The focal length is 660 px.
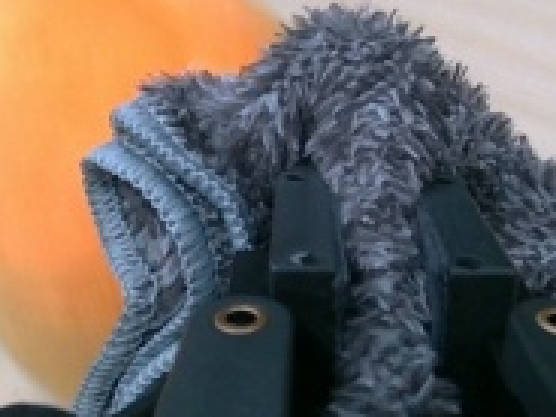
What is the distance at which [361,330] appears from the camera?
8.1cm

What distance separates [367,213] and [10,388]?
19.0cm

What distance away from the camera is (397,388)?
76mm

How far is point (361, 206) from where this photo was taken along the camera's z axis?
3.62 inches

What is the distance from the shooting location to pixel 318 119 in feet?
0.357

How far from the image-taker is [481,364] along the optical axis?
7.4 centimetres

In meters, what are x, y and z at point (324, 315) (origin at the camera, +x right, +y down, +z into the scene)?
(0.005, 0.012, 0.075)

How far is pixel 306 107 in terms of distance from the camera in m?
0.111

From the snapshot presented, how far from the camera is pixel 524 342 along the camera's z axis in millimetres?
65

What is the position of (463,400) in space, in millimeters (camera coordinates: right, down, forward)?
(22, 22, 77)

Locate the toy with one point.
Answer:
[52,107]

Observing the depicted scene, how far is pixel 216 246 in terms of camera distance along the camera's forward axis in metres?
0.097

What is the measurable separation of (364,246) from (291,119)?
3.0cm

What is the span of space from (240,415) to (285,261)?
0.85 inches
